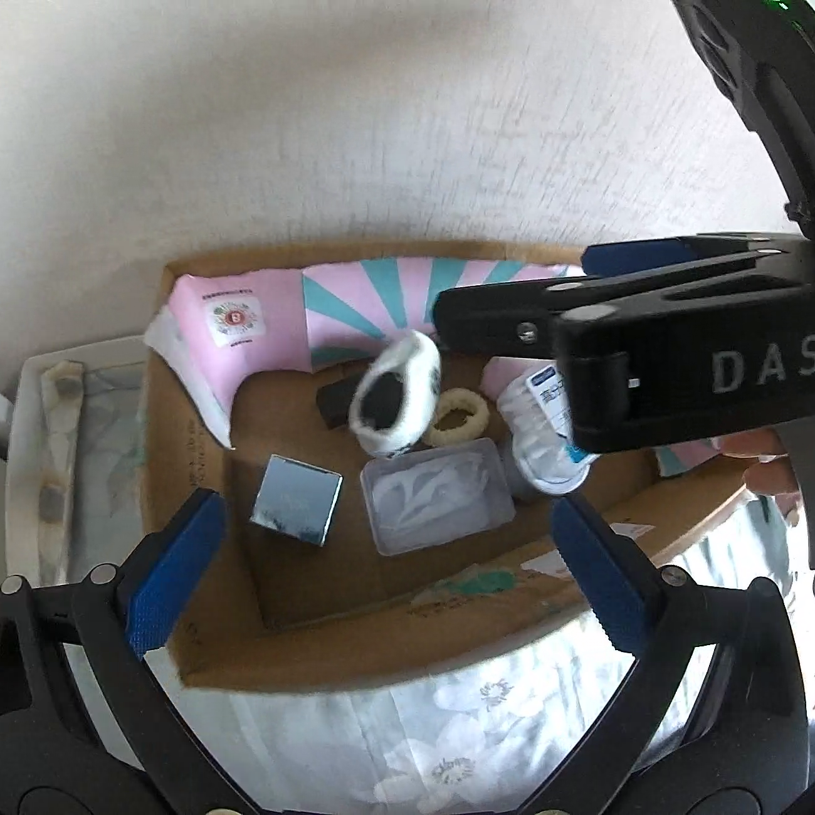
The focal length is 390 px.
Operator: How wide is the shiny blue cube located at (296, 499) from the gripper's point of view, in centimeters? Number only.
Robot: 4.0
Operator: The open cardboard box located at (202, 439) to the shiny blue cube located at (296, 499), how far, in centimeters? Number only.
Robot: 5.6
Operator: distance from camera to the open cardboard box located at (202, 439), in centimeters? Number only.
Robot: 16.7
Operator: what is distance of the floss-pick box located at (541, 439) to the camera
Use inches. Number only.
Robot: 6.4
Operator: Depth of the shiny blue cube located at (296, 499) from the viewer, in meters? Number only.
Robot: 0.188
